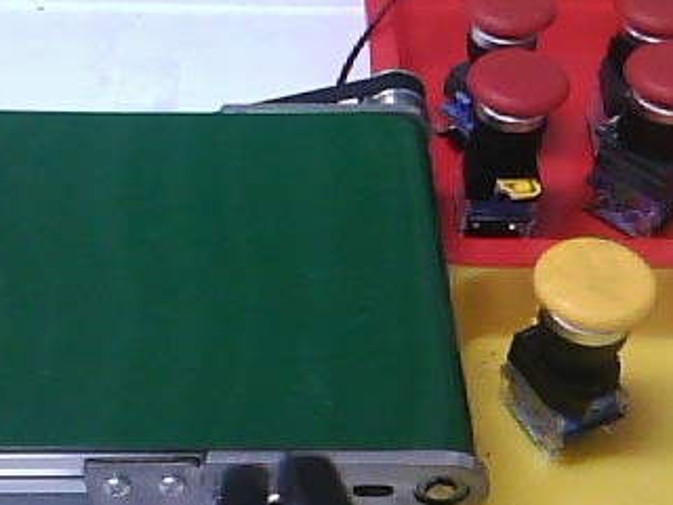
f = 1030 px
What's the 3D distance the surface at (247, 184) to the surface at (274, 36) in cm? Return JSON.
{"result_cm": 20}

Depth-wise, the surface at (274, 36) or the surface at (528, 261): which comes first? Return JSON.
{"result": "surface at (528, 261)"}

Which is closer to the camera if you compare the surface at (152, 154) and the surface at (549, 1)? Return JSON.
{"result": "surface at (152, 154)"}

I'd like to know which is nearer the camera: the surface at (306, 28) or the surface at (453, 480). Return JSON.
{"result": "surface at (453, 480)"}

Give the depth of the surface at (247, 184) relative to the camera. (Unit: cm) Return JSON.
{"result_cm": 36}

